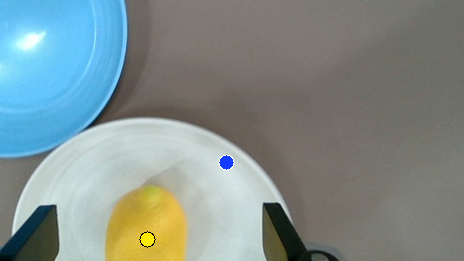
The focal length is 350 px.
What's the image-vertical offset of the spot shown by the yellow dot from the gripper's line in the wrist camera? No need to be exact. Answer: Should be 6 centimetres down.
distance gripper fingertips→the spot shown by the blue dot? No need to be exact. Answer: Roughly 11 centimetres.
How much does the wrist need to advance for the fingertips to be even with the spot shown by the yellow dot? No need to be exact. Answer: Estimated 7 centimetres.
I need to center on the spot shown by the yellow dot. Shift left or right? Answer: Left, no doubt.
